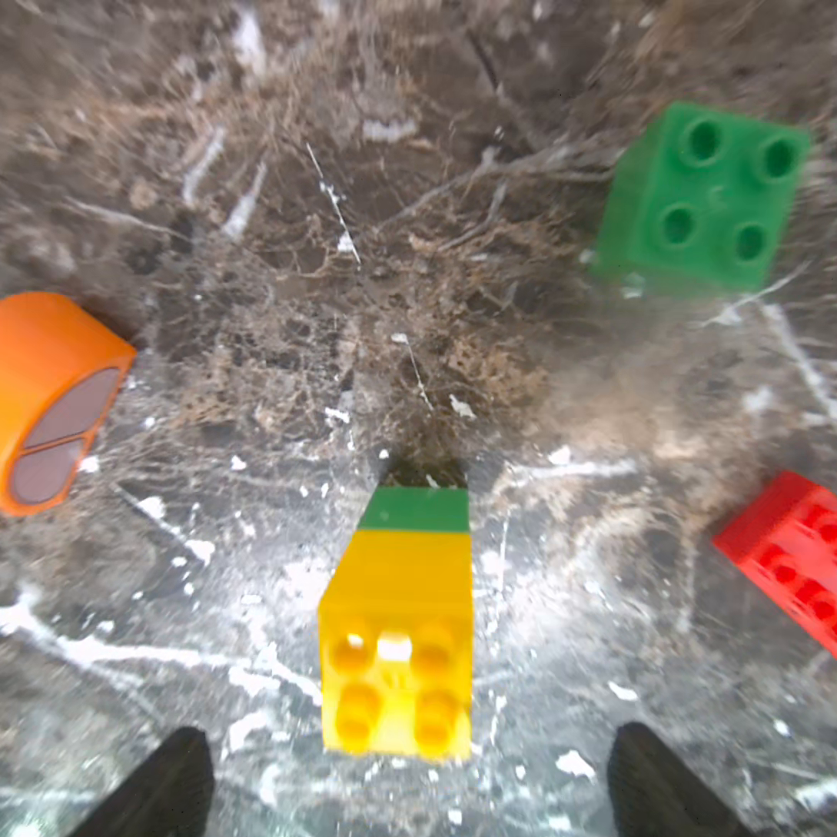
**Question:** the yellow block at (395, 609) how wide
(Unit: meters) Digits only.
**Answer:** 0.031

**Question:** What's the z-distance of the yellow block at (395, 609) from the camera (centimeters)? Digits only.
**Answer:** 10.4

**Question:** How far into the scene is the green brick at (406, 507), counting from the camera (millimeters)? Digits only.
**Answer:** 158

